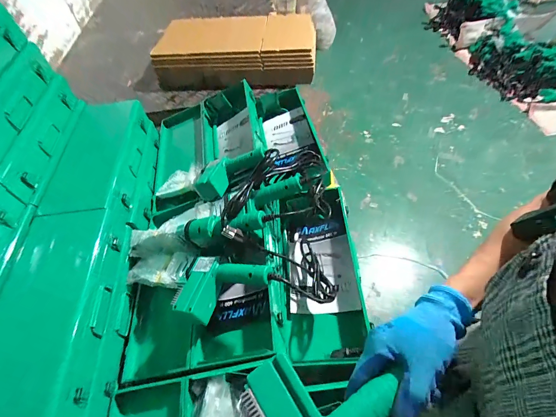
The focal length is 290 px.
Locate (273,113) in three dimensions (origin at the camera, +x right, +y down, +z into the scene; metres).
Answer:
(-0.014, -0.301, 0.927)

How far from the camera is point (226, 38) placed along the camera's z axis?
1135 millimetres

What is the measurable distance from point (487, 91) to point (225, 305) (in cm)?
227.0

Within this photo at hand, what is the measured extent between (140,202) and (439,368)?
0.703m

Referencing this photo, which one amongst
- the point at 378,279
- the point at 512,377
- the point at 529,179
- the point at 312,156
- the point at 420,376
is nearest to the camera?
the point at 512,377

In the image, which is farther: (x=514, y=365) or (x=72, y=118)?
(x=72, y=118)

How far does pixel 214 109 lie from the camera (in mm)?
850

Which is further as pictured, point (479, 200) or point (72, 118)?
point (479, 200)

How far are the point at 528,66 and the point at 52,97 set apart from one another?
269.5 centimetres

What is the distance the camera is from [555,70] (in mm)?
1913

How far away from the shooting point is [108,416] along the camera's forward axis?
0.484 m

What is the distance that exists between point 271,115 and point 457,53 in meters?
1.967

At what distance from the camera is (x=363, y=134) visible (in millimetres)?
1763

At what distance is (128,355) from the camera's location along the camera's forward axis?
1.799ft

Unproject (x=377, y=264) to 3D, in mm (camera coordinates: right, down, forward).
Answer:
(459, 257, 1347)

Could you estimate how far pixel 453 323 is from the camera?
0.982 ft

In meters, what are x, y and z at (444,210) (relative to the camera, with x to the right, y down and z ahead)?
(0.835, 0.010, 1.467)

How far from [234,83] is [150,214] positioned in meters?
0.518

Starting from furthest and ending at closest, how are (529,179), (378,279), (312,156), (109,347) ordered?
(529,179) > (378,279) > (312,156) > (109,347)

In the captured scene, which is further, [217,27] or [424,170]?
[424,170]

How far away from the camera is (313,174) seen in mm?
691

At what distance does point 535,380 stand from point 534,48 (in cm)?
278.0

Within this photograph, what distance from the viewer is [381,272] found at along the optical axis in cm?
133.0
